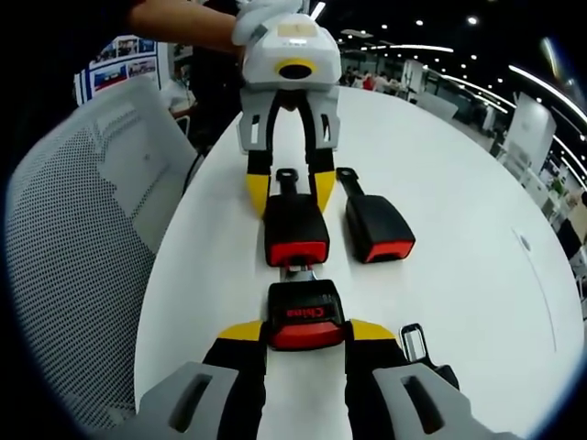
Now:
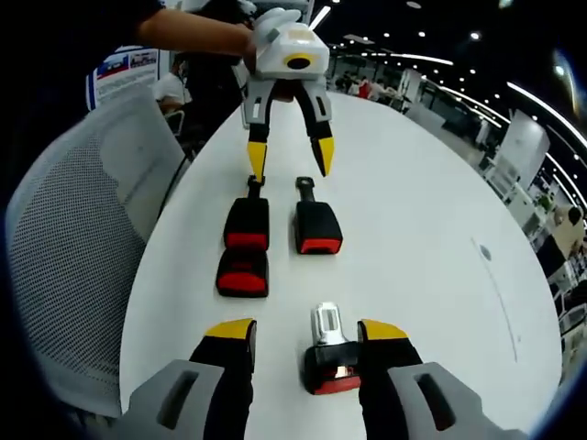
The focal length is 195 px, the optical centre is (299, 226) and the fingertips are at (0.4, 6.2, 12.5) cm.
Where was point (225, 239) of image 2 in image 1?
[267, 253]
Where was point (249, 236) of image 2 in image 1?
[303, 247]
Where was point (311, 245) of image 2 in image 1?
[379, 251]
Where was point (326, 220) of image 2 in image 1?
[391, 218]
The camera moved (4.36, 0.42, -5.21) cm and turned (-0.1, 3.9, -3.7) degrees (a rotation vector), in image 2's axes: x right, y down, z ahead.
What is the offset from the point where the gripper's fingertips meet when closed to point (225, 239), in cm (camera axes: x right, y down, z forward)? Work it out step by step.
Match in image 1: (267, 253)
Lens distortion: too large to triangulate
Depth by eye ≈ 19.9 cm
Right of the camera ≈ -8.0 cm
Down from the camera ≈ 1.4 cm
Offset = (right, down, depth) - fingertips = (-8.0, 1.4, 19.9) - (0.4, 6.2, 12.5) = (-8.4, -4.8, 7.4) cm
Between the fingers? no
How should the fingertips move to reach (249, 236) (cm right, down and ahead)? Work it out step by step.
Match in image 1: (303, 247)
Lens distortion: small
Without the rotation = (303, 247) rotated by (0.1, -3.9, 3.7) degrees = (288, 246)
Shift in x = 288 - 249 = 39 px
Pixels from centre = 288 - 299 = -11 px
Depth = (focal length × move right - pixels from centre × move ahead) / shift = (195 × 4.36 - (-11) × (-5.21)) / 39 = (850.2 - 57.31) / 39 = 792.89 / 39 = 20.3 cm
Right of the camera = (x - centre x) × depth / focal length = (249 - 299) × 20.3 / 195 = -5.2 cm
Down from the camera = (y - centre y) × depth / focal length = (236 - 226) × 20.3 / 195 = 1.0 cm
Offset = (right, down, depth) - fingertips = (-5.2, 1.0, 20.3) - (0.4, 6.2, 12.5) = (-5.6, -5.2, 7.8) cm
Between the fingers? no
